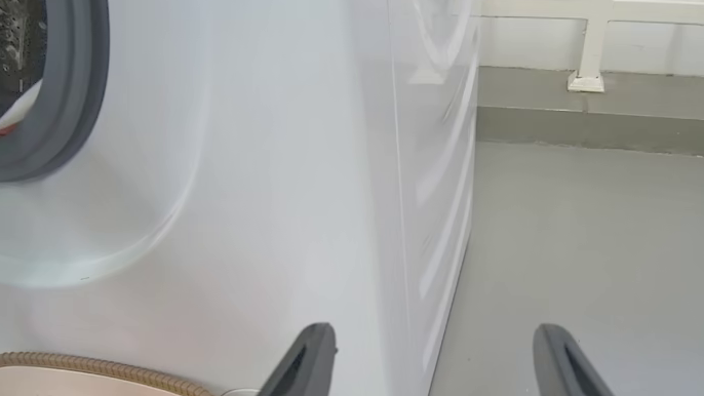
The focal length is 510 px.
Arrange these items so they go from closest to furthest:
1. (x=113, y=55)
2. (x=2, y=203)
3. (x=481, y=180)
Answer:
(x=113, y=55) → (x=2, y=203) → (x=481, y=180)

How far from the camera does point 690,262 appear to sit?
2.266 feet

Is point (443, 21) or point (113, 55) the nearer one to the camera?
point (113, 55)

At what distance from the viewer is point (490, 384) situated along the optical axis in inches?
21.45

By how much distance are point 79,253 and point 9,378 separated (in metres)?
0.172

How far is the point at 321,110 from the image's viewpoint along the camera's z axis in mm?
259

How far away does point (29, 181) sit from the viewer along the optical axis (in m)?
0.385

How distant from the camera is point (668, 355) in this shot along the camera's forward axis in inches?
21.48

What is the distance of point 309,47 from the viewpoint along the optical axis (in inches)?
9.65

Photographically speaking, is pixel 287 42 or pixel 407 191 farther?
pixel 407 191

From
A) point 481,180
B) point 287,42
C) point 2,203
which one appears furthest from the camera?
point 481,180

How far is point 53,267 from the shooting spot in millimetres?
418

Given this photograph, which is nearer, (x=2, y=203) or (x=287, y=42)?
(x=287, y=42)

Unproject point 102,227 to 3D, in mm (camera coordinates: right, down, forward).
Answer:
(-175, 23, 381)

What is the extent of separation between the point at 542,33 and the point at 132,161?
40.58 inches

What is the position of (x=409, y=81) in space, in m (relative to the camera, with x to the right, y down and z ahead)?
(0.036, -0.069, 0.323)

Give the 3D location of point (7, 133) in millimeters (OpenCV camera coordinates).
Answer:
(-220, -39, 364)

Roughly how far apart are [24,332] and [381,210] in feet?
1.217

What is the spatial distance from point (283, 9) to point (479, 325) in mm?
494

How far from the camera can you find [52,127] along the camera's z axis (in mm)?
345

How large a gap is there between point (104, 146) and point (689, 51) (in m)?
1.210

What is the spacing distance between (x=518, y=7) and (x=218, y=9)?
958 millimetres

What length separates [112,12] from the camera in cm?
29.3
